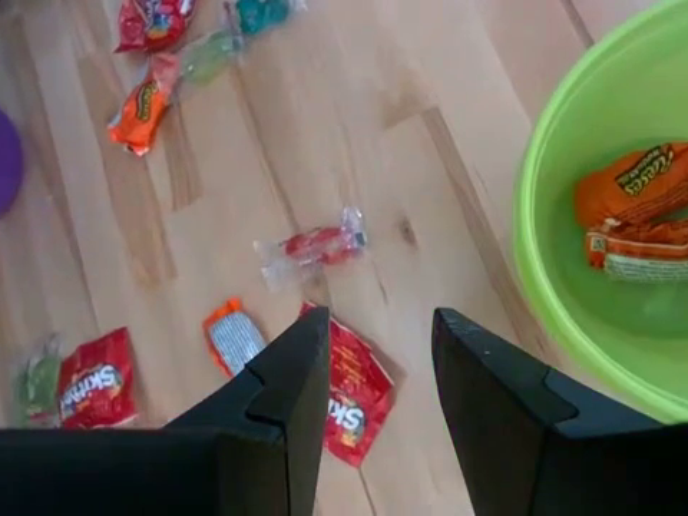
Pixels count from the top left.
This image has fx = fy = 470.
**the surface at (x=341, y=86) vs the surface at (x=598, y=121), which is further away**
the surface at (x=341, y=86)

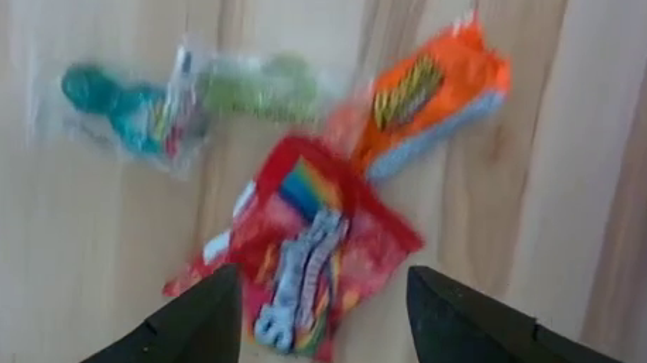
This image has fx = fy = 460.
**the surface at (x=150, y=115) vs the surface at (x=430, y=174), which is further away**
the surface at (x=430, y=174)

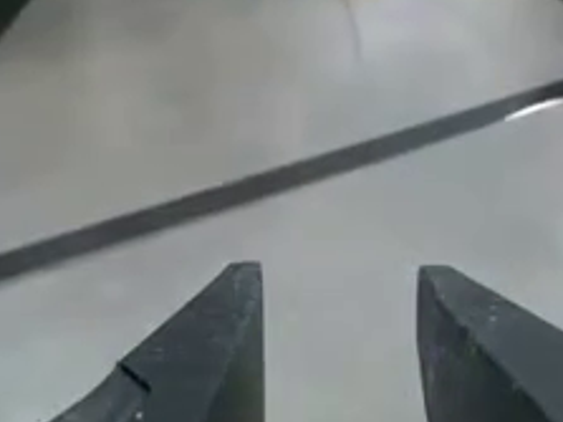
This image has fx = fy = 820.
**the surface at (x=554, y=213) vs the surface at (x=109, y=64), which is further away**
the surface at (x=109, y=64)

